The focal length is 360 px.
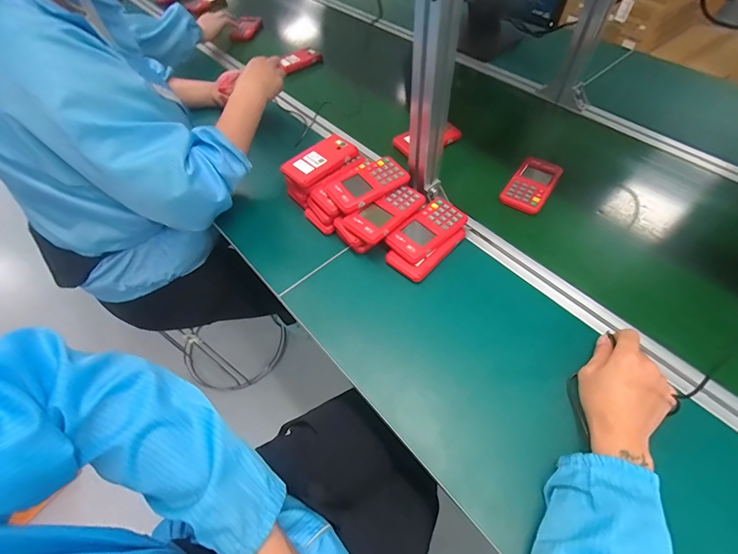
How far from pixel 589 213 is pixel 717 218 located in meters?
0.39

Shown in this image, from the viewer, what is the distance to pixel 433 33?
423 millimetres

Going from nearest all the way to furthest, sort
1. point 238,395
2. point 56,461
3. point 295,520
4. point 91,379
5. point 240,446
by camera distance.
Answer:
point 56,461 < point 91,379 < point 240,446 < point 295,520 < point 238,395

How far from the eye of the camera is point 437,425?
44.6cm

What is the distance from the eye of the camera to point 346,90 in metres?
1.05

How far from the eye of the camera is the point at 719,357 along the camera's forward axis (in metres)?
1.23

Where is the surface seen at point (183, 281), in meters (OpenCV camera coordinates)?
(-0.387, 0.010, 0.760)

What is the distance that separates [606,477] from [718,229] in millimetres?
1336

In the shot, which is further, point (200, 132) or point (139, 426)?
point (200, 132)

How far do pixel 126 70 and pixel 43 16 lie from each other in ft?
0.30

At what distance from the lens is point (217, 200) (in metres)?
0.59

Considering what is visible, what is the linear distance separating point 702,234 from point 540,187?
42.12 inches

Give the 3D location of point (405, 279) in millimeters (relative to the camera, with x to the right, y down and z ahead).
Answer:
(56, 4, 563)

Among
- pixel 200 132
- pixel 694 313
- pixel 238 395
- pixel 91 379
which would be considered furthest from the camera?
pixel 694 313

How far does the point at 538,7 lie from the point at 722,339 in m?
1.23

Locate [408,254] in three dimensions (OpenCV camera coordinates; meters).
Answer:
(0.060, -0.034, 0.553)

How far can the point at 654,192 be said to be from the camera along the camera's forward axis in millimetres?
2017

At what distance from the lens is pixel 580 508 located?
1.130 ft

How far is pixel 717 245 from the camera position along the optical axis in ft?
4.06

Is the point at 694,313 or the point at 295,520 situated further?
the point at 694,313

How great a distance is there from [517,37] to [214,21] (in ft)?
2.75

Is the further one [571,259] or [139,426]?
[571,259]

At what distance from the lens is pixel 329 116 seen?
1.06 metres
